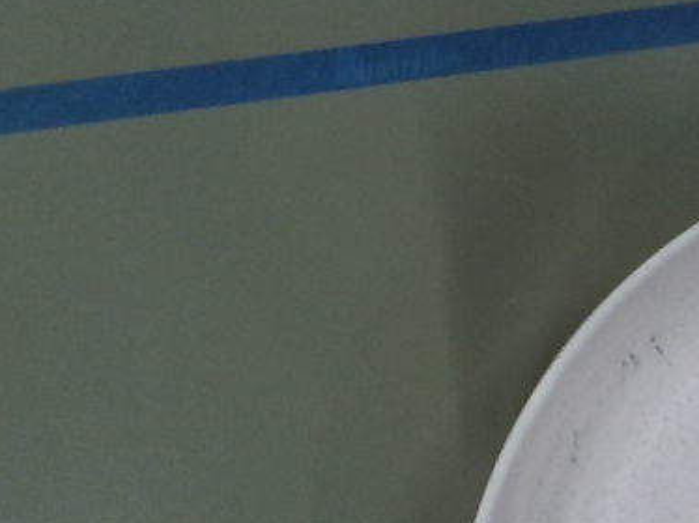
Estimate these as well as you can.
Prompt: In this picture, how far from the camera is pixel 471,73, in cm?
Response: Maybe 20.1 cm.

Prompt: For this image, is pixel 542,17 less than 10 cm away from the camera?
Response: nope

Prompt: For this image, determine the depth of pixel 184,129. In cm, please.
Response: Estimated at 20.3 cm.

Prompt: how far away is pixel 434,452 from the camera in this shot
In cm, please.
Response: Maybe 20.8 cm.

